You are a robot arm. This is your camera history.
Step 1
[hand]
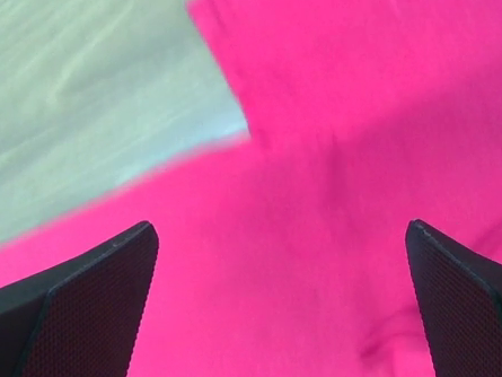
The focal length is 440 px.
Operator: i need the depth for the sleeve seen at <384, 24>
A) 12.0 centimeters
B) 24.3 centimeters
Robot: B
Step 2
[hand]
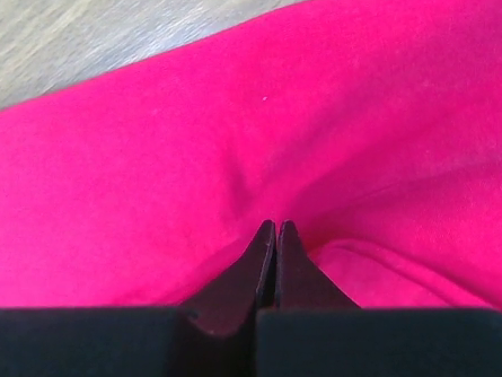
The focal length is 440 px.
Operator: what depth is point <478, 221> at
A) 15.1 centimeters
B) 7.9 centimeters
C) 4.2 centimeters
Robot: A
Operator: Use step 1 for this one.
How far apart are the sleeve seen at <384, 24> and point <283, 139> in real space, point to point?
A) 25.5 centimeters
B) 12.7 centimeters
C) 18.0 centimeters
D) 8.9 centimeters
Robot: D
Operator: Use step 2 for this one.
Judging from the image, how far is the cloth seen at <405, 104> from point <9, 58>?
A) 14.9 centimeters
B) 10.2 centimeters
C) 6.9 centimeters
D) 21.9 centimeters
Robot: A
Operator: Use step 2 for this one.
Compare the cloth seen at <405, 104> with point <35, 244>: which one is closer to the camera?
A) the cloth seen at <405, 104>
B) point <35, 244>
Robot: A
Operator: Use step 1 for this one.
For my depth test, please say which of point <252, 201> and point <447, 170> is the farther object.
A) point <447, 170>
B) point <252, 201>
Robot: B
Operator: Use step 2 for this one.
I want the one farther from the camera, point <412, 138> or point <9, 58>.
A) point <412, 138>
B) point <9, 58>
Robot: B
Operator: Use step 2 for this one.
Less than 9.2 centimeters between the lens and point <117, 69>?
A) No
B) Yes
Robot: A
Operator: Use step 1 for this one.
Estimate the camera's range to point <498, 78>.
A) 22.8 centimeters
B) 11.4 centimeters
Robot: A
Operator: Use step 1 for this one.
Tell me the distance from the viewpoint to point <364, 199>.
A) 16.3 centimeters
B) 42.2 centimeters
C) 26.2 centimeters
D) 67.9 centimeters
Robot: C
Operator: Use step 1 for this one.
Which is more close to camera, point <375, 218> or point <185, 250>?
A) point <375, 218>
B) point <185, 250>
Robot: A
